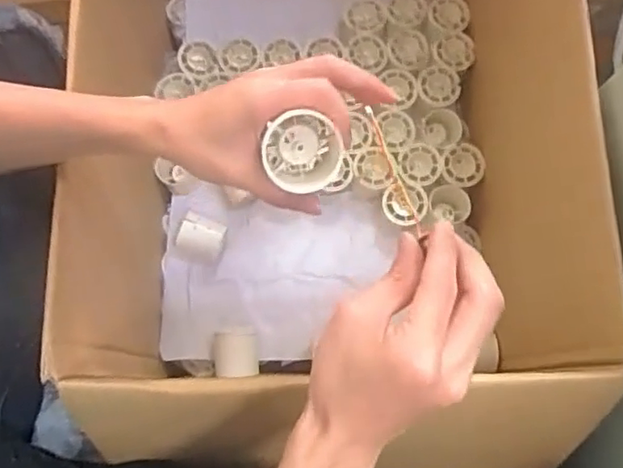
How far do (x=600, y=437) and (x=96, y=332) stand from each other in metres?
0.536

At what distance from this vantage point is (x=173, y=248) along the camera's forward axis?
31.25 inches

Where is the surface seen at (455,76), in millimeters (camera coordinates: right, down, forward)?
(187, -205, 802)

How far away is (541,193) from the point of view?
32.58 inches

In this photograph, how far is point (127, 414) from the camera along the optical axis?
0.447 meters

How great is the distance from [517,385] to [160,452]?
291 millimetres

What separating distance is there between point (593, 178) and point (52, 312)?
0.662 metres

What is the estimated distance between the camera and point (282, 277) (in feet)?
2.613

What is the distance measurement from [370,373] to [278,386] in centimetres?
14.2

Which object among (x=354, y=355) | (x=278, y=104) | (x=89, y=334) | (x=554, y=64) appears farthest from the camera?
(x=554, y=64)

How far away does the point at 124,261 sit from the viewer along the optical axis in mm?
660

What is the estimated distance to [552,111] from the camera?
80.7 centimetres

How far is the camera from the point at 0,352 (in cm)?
58.1

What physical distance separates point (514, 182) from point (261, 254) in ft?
1.177

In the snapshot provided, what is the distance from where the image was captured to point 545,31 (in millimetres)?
776

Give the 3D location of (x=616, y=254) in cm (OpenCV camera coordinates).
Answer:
(38.3, 2.6, 77.6)

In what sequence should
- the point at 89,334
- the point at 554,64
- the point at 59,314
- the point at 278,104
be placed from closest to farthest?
the point at 278,104
the point at 59,314
the point at 89,334
the point at 554,64

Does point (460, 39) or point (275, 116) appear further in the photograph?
point (460, 39)

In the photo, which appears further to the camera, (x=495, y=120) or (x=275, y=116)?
(x=495, y=120)

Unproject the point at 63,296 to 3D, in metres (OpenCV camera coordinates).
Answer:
(-0.188, 0.047, 0.468)

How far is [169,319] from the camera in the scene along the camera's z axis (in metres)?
0.774

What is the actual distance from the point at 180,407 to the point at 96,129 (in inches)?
7.91

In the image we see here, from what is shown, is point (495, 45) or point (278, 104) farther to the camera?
point (495, 45)
